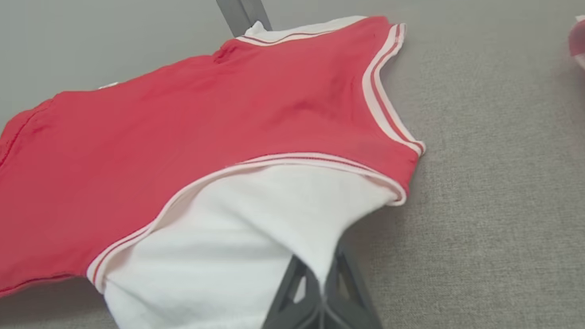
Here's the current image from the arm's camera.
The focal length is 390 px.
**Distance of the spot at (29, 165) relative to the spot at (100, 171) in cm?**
Measured in 3D, the distance from the spot at (100, 171) to the spot at (29, 165) is 11.0 cm.

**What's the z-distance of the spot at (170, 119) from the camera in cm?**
The camera sees the spot at (170, 119) at a depth of 35.1 cm.

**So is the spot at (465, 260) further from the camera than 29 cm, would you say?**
No.

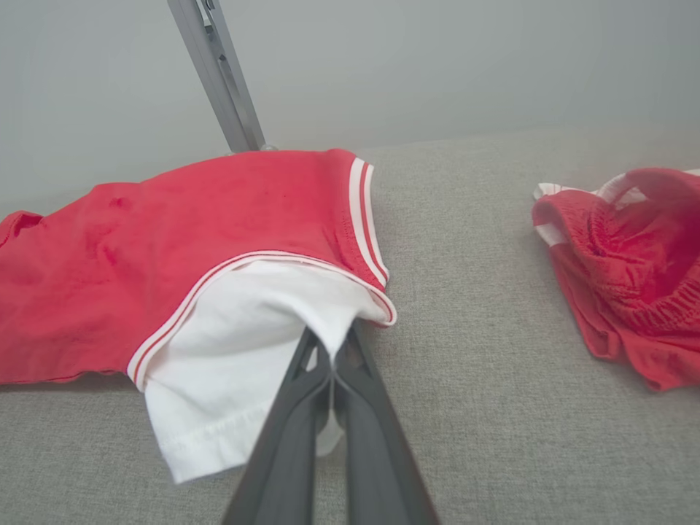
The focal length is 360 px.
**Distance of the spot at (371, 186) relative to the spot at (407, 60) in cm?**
Measured in 3D, the distance from the spot at (407, 60) to the spot at (371, 186) is 34.3 cm.

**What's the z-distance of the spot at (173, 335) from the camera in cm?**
The camera sees the spot at (173, 335) at a depth of 14.3 cm.

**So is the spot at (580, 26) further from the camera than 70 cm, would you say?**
No.

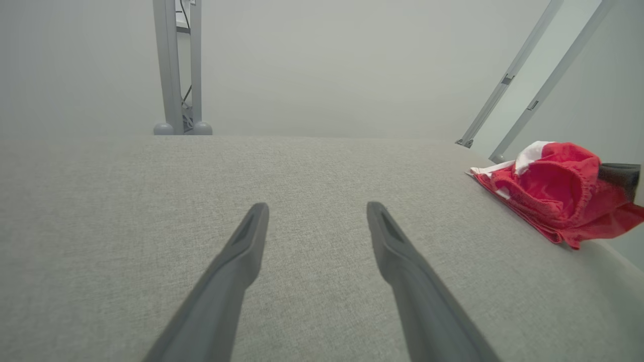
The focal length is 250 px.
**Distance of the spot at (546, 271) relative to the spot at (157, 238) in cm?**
Measured in 3D, the distance from the spot at (157, 238) to the spot at (546, 271) is 35.8 cm.

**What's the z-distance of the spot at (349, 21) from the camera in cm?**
The camera sees the spot at (349, 21) at a depth of 54.4 cm.

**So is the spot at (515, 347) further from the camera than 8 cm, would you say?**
Yes.

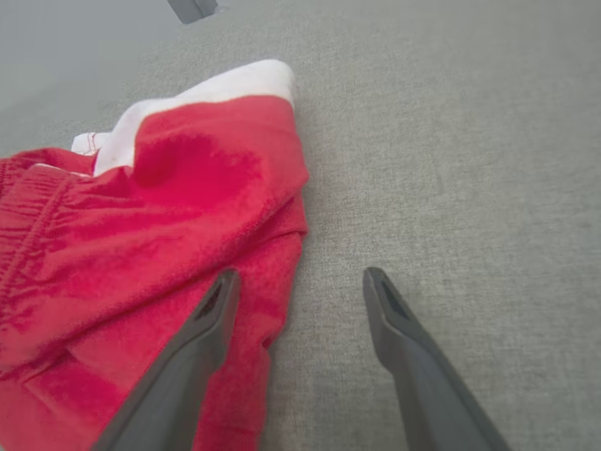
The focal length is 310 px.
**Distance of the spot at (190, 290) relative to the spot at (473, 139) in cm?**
Measured in 3D, the distance from the spot at (473, 139) to the spot at (190, 290) is 12.7 cm.

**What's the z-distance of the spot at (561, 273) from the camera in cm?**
The camera sees the spot at (561, 273) at a depth of 9.7 cm.

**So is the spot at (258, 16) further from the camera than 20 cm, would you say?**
Yes.

